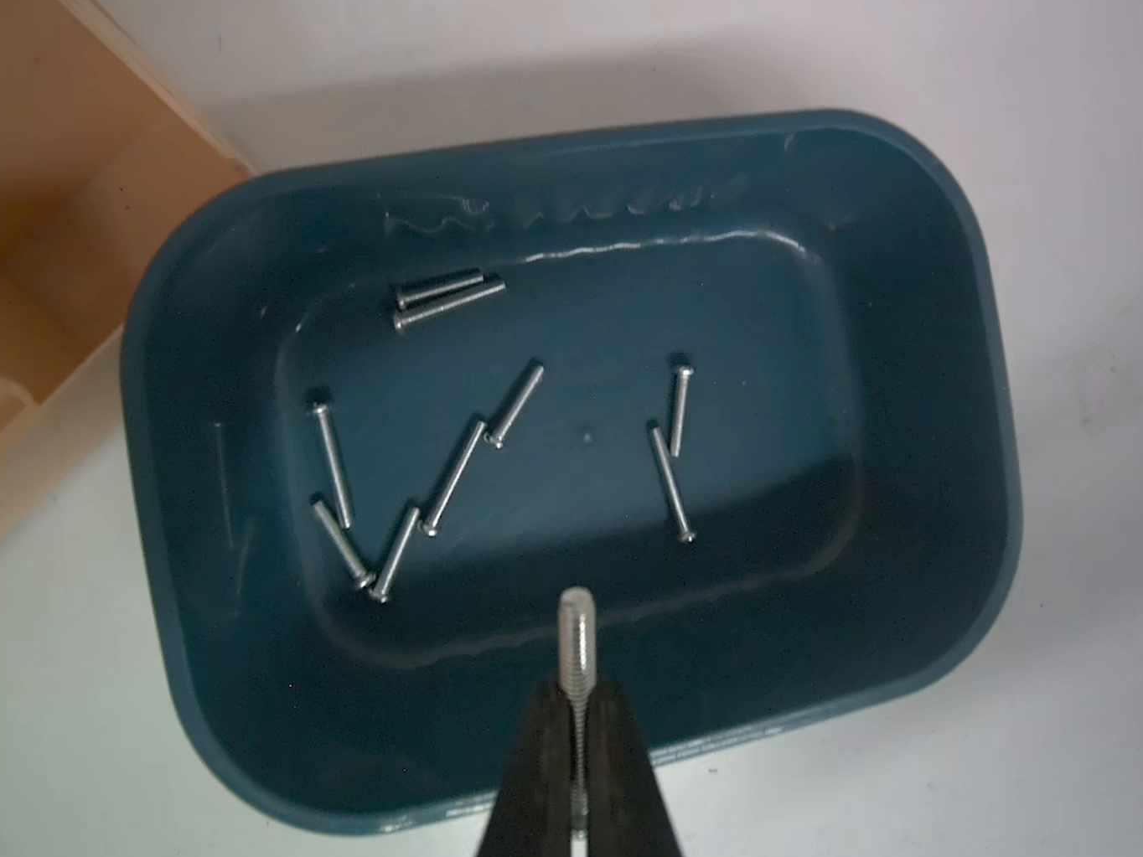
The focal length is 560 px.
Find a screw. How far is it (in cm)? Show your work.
Location: (660, 450)
Edges: (649, 423), (689, 542)
Apparent size = √((689 - 649)² + (542 - 423)²) = 126 px
Real size ≈ 4.6 cm
Distance from the camera = focal length × real size / apparent size = 560 × 4.6 / 126 = 20.4 cm
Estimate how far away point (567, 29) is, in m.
0.220
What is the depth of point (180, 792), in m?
0.201
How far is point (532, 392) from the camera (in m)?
0.215
